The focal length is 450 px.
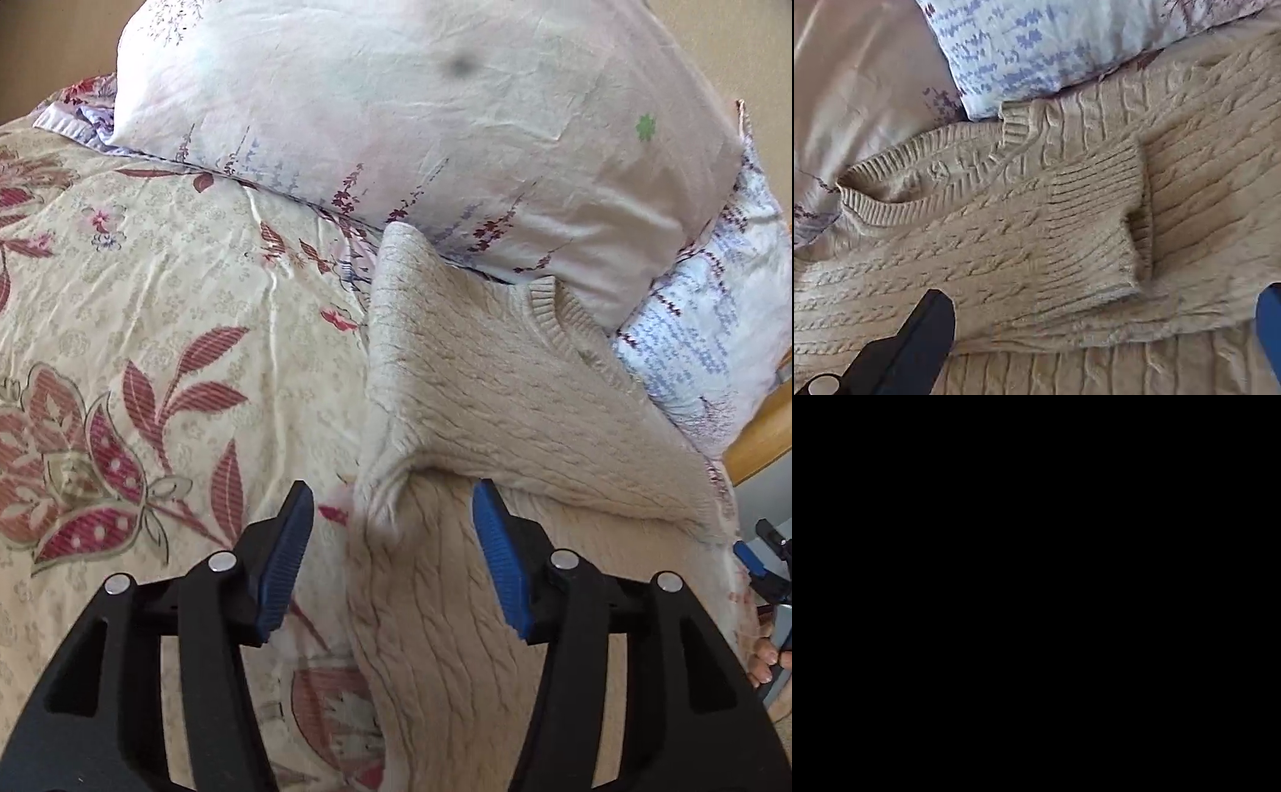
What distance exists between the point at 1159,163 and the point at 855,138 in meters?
0.273

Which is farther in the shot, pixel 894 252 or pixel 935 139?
pixel 935 139

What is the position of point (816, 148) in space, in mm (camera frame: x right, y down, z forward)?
(-201, -41, 370)

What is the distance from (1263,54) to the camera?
0.614ft

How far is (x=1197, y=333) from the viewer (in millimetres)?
155

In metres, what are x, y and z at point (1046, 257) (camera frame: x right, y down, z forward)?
(0.004, 0.028, 0.208)

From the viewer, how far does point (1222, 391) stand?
136mm

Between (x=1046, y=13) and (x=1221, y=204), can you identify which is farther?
(x=1046, y=13)

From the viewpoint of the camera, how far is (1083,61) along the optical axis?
0.902ft

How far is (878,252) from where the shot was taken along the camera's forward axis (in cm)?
31.3

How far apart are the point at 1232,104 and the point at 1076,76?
122mm

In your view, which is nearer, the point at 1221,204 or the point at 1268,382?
the point at 1268,382

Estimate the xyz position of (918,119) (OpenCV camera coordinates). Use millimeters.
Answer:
(-99, -63, 360)

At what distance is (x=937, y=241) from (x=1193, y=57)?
7.81 inches

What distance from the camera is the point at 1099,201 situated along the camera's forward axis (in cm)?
20.6

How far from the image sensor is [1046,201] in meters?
0.236

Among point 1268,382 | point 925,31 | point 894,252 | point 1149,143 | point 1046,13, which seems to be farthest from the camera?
point 925,31

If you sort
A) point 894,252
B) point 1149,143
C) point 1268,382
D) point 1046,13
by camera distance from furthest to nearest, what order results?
point 894,252, point 1046,13, point 1149,143, point 1268,382

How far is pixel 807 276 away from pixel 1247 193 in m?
0.389

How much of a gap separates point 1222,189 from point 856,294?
0.821ft

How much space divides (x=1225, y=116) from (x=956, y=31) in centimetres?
19.1

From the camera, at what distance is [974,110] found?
0.334 meters

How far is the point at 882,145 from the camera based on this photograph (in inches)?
14.61
